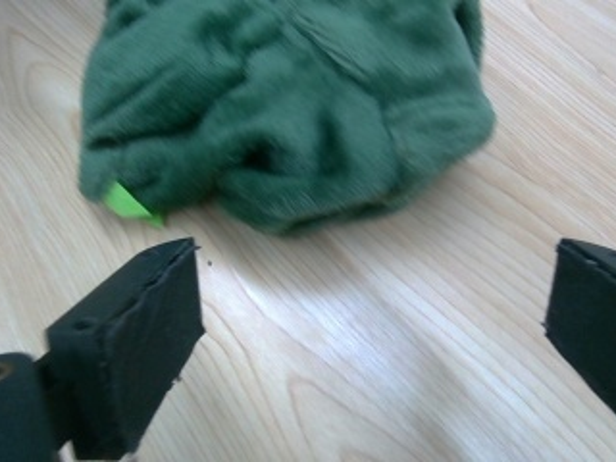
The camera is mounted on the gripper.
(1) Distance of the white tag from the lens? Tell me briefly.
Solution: This photo doesn't show any white tag.
(2) How far from the cloth located at [287, 106] is the spot at pixel [224, 337]? Answer in a sentence.
Solution: The direct distance between the spot at pixel [224, 337] and the cloth located at [287, 106] works out to 8.2 centimetres.
(3) Where in the image can you see the small bright green tag?
Solution: [131, 205]
